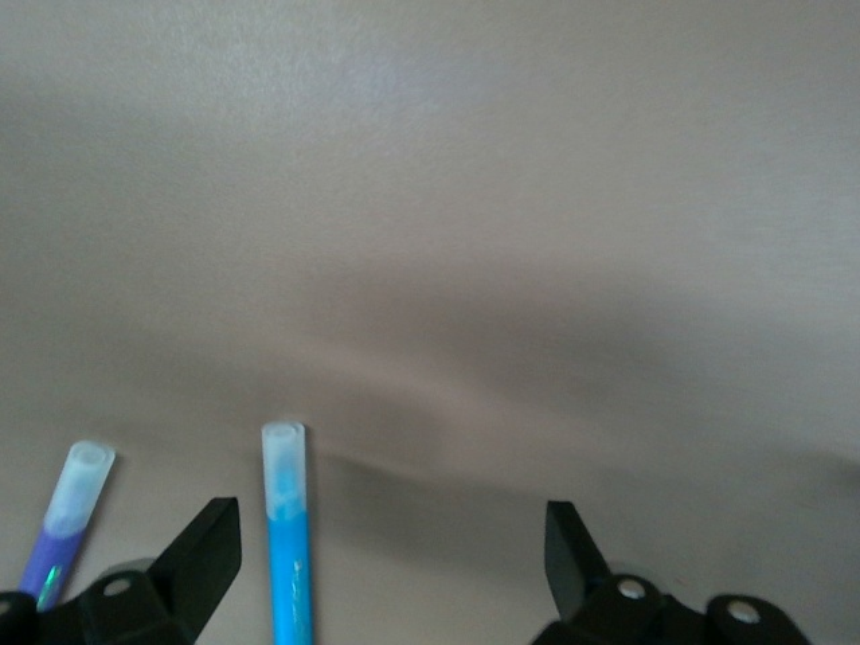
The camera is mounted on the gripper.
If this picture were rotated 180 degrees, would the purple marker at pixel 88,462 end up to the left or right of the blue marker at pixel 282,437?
right
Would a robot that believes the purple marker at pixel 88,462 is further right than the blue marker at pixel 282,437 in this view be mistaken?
yes
